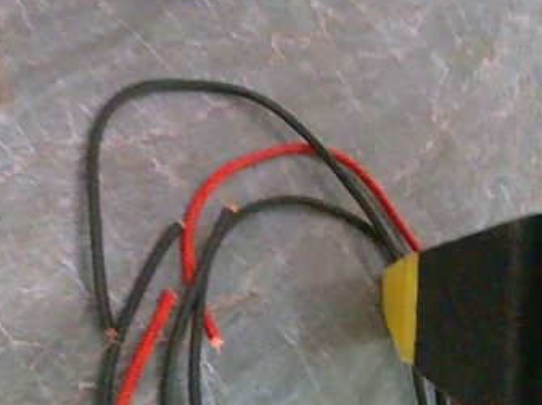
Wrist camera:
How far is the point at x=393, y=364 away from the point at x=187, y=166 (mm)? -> 100
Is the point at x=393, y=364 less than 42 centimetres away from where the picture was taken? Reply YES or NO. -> YES
